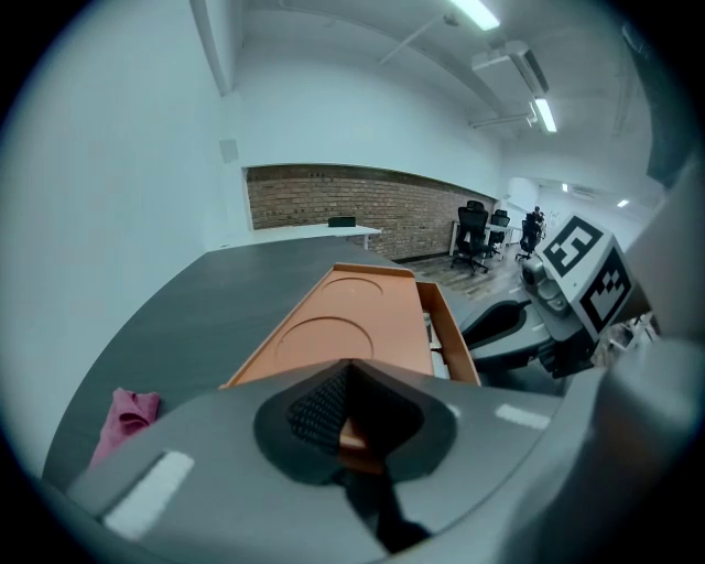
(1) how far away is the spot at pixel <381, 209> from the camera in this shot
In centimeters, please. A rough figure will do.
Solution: 199
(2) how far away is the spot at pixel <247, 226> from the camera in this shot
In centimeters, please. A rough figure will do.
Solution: 135
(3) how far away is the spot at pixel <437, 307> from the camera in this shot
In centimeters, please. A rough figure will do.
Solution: 22
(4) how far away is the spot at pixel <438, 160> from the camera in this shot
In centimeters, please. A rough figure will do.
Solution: 190
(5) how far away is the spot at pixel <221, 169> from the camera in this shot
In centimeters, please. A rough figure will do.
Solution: 101
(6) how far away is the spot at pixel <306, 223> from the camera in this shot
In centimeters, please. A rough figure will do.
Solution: 171
